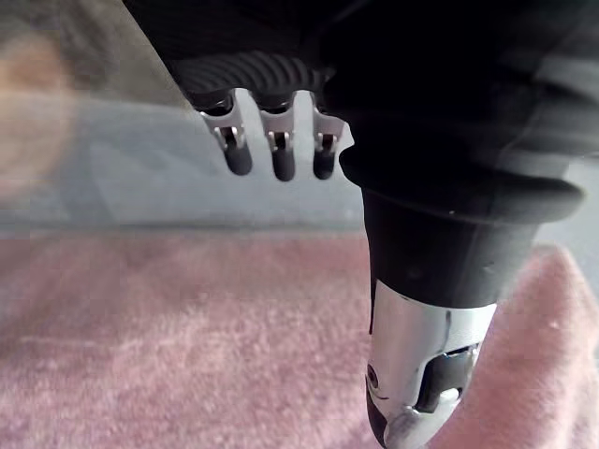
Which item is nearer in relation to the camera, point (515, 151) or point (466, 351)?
point (515, 151)

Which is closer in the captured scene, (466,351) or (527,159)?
(527,159)

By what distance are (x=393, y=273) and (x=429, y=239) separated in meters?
0.013

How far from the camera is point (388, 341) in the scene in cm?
8.1

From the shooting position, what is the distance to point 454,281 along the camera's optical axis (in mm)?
67

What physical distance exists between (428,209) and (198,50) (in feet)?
0.229

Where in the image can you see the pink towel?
[188,338]

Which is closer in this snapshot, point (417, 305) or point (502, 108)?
point (502, 108)

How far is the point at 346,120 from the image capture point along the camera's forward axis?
0.220 feet

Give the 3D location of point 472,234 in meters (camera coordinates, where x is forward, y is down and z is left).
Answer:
(0.062, 0.000, -0.035)

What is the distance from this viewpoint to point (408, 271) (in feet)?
0.232

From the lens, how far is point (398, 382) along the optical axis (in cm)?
8.3

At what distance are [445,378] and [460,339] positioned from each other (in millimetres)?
14

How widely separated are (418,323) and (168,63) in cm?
9.9

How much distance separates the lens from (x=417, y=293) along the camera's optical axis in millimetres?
71

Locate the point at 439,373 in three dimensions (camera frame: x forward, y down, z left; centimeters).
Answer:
(7.9, 3.9, -3.6)

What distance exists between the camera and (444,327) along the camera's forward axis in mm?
73

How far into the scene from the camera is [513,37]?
4.6 cm
